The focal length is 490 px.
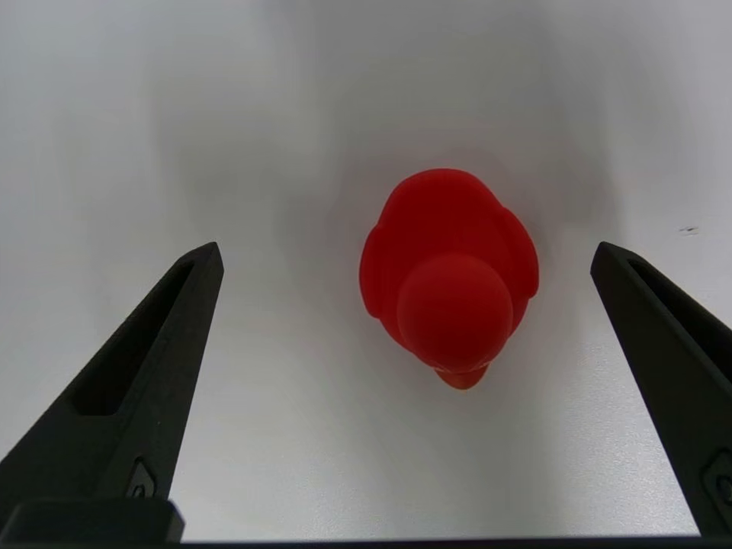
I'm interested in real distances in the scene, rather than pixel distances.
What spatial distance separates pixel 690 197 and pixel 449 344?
86 millimetres

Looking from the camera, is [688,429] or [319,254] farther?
[319,254]

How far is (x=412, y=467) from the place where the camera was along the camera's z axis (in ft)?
0.494

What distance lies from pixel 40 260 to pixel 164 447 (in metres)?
0.117

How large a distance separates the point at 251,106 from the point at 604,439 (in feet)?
0.483

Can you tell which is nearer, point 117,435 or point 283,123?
point 117,435

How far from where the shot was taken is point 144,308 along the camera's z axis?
0.094 meters

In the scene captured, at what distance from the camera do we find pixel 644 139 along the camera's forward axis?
138 millimetres

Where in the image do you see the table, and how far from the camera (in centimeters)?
(33, 152), 16.6 centimeters

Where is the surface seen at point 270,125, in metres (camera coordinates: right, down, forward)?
(-0.030, -0.046, 0.154)

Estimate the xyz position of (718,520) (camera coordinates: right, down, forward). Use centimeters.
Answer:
(5.7, 4.0, 7.7)

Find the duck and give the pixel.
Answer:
(449, 266)

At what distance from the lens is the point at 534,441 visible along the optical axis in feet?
0.477

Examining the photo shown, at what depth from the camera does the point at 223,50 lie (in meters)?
0.156

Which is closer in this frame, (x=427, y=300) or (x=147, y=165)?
(x=427, y=300)

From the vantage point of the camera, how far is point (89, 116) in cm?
16.3

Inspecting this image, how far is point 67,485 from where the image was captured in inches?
2.46

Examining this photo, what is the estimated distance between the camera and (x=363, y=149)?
0.493 ft

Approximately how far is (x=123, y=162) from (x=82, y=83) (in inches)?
1.17
